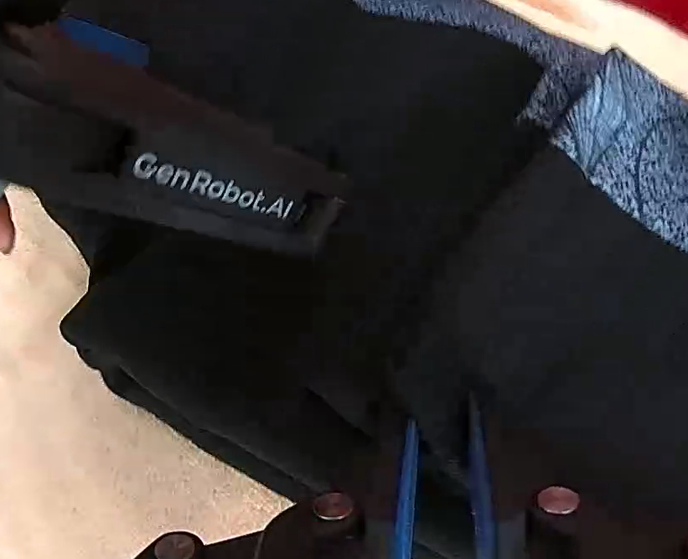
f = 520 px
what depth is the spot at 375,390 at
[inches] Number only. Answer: 5.3
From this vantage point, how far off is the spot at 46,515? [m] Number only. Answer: 0.154
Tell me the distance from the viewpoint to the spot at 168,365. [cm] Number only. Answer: 14.9
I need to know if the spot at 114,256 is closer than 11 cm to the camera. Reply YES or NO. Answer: NO
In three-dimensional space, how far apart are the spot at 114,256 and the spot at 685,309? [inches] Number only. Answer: 7.5
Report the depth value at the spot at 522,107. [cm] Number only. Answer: 15.4
